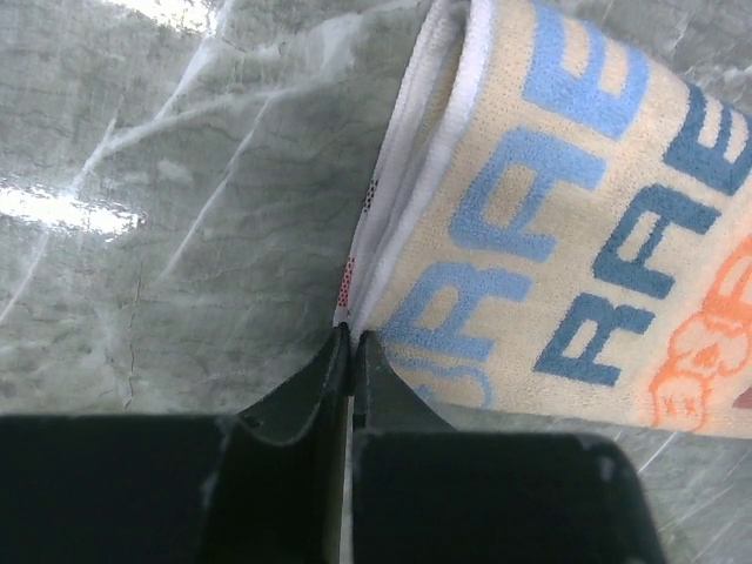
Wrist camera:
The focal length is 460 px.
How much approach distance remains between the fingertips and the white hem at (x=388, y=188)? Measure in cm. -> 2.6 cm
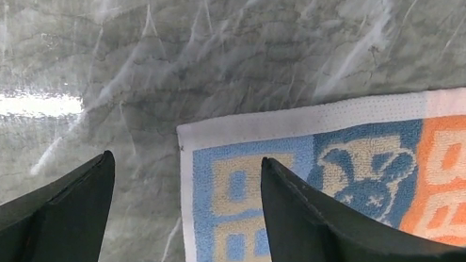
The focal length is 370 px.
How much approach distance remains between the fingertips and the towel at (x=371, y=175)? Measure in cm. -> 2.6 cm
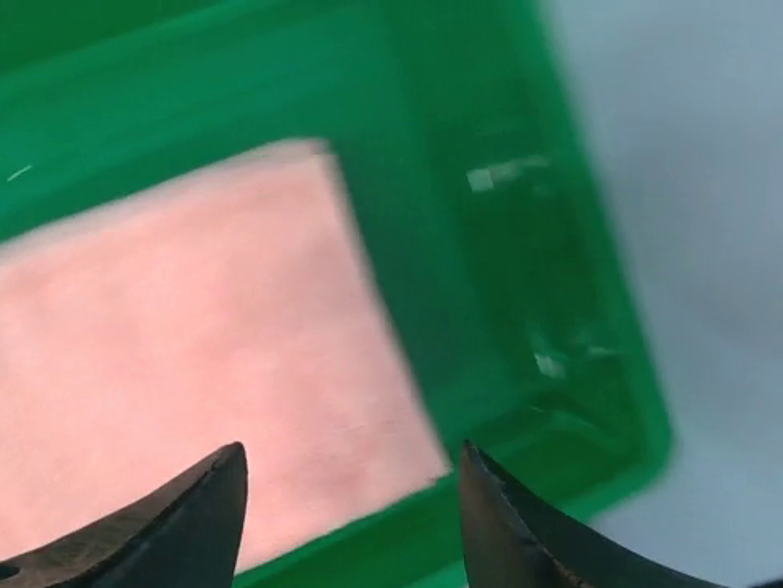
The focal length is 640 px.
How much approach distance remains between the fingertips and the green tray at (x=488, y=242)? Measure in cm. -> 14.1 cm
